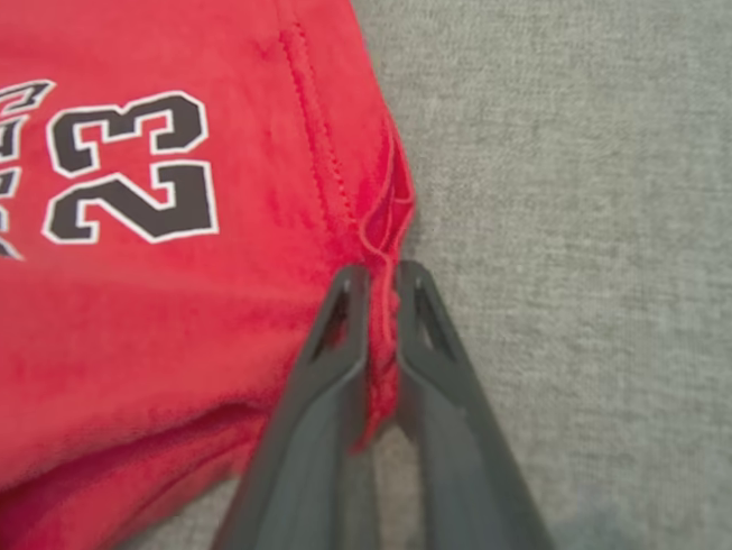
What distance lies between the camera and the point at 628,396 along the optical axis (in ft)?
0.294

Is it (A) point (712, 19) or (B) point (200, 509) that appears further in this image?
(A) point (712, 19)

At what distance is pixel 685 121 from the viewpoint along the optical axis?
4.34 inches

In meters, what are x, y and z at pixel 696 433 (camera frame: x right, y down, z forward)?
(0.051, 0.024, 0.086)

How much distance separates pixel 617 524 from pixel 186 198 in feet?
0.296

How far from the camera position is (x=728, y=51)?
11.7 centimetres

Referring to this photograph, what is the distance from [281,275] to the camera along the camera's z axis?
0.320 feet

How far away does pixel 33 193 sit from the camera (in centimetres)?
10.8

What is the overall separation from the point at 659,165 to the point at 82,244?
11.1 cm

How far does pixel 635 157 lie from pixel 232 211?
0.079 m

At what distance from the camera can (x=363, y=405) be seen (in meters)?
0.079

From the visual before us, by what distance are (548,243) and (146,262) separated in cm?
7.3

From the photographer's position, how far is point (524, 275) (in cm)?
10.0

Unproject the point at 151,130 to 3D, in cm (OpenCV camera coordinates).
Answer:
(-4.4, -3.0, 11.3)

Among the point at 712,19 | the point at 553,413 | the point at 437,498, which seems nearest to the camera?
the point at 437,498

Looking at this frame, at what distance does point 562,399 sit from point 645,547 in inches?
0.90

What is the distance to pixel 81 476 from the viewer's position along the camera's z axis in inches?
3.47

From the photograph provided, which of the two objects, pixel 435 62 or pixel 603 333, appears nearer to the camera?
pixel 603 333

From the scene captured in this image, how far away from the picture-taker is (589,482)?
0.086m

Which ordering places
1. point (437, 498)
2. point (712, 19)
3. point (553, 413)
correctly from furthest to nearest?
point (712, 19), point (553, 413), point (437, 498)

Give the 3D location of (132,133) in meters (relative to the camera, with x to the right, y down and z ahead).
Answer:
(-0.049, -0.030, 0.113)

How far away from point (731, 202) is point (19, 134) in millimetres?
145
